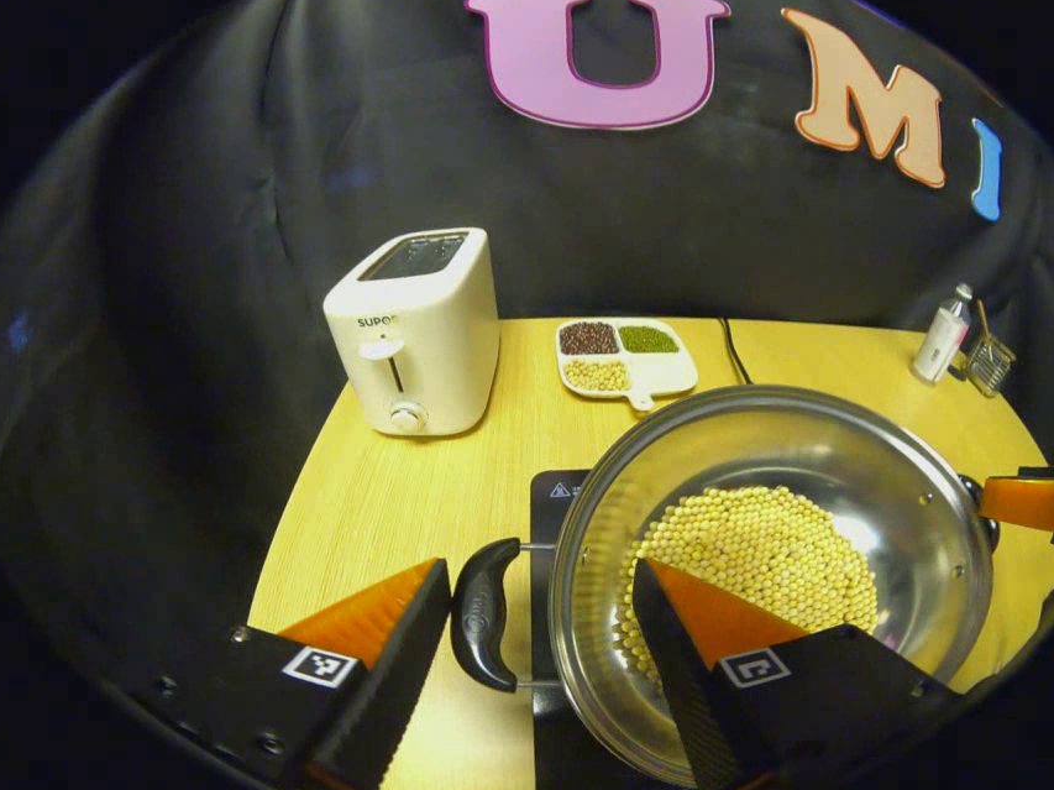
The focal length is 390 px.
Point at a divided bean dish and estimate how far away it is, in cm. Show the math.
Position in the image: (624, 355)
Endpoints: (559, 364), (695, 364)
Size in pixels = 695 − 559 = 136 px
True size ≈ 15.3 cm
Distance from the camera = focal length × true size ÷ size in pixels = 390 × 15.3 ÷ 136 = 43.9 cm
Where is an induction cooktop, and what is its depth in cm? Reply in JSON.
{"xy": [550, 498], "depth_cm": 26.1}
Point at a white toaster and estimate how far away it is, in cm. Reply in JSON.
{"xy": [415, 329], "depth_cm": 28.4}
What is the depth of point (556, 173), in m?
0.390
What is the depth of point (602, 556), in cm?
17.6
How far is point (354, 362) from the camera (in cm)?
30.7
